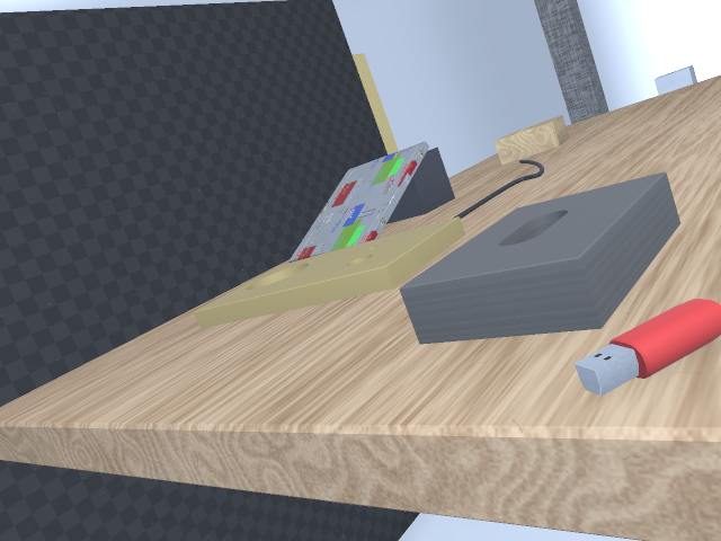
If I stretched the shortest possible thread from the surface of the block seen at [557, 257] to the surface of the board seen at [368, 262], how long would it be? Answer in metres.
0.075 metres

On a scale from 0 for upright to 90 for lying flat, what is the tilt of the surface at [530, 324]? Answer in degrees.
0 deg

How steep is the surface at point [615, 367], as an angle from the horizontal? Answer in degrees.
89 deg

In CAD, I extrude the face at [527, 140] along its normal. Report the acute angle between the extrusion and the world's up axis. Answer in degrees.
90 deg

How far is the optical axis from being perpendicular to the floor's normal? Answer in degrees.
10 deg

